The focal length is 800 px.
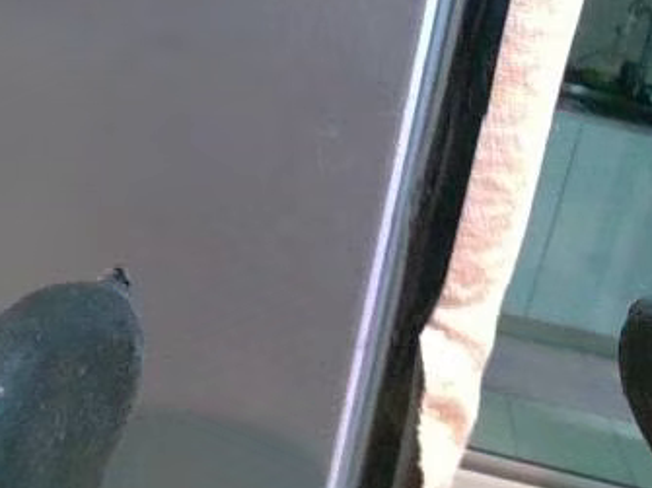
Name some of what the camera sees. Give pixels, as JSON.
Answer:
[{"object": "steel door", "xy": [45, 26]}]

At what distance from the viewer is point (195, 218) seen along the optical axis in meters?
0.272

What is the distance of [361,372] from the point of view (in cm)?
28.4

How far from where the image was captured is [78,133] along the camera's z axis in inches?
10.48

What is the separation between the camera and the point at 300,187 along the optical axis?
263 millimetres

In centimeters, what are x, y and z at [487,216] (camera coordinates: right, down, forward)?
(5.3, -0.9, 26.4)

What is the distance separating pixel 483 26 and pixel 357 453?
15.9cm

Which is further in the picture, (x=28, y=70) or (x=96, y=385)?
(x=28, y=70)

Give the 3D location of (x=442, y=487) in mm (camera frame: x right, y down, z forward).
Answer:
(42, 88, 291)

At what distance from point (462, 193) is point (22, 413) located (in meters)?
0.209

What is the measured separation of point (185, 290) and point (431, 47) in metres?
0.119

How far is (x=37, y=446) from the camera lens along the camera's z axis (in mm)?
68

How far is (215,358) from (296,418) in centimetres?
3.8

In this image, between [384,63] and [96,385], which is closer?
[96,385]

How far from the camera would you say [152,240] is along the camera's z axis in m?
0.277

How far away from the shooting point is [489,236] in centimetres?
26.7

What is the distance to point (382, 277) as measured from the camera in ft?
0.889
